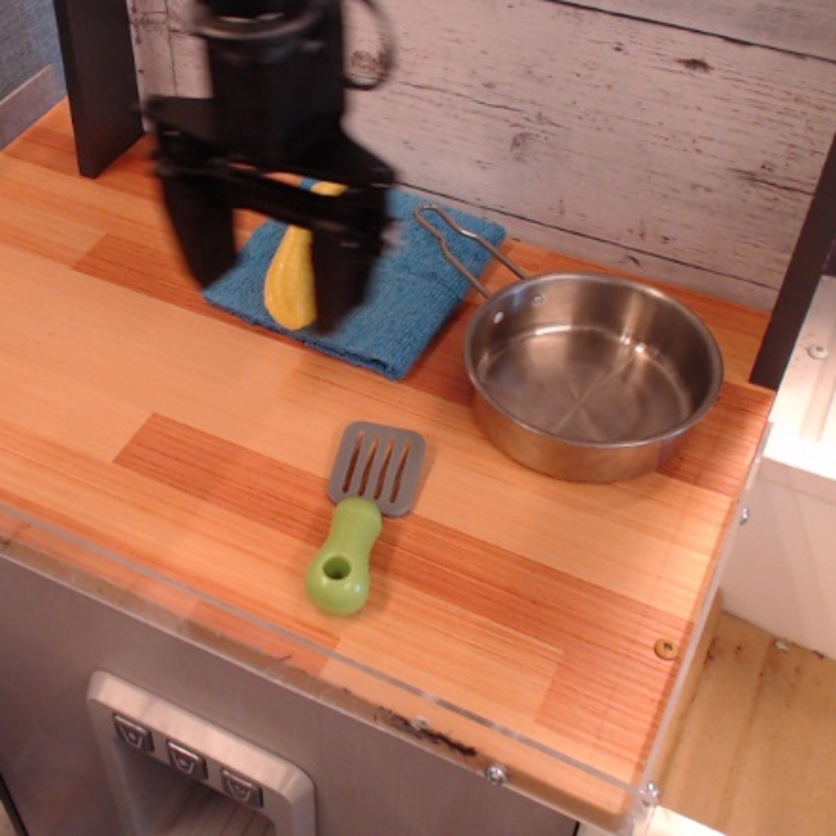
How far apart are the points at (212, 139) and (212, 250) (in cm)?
5.7
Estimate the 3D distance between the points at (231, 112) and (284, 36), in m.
0.037
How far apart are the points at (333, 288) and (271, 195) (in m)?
0.039
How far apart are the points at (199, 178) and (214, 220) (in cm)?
2.1
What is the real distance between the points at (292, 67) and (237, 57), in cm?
1.8
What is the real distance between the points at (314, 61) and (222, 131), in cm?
3.8
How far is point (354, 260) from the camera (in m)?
0.387
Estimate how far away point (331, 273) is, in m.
0.386
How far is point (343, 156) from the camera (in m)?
0.376
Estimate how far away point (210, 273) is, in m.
0.438
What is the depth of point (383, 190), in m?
0.370
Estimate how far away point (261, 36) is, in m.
0.345
